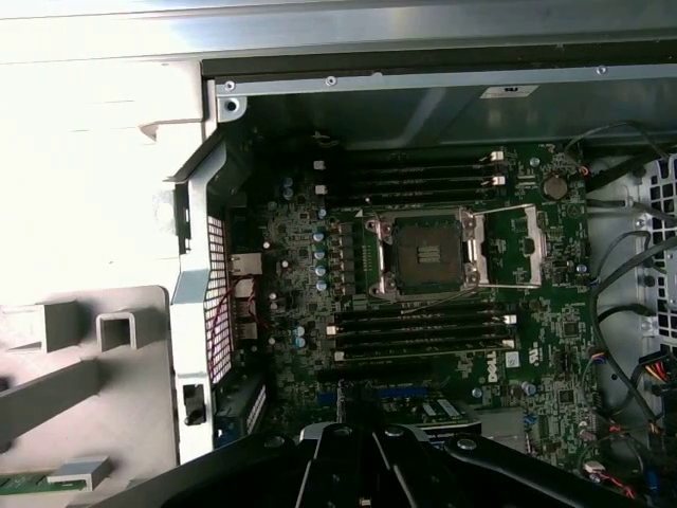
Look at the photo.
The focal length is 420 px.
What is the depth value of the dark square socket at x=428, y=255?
35.7 centimeters
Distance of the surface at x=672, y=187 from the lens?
34.9 centimeters
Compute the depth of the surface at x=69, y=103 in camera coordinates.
36.9 centimeters
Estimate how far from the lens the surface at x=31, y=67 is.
19.5 centimeters
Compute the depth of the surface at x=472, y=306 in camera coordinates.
35.7 centimeters
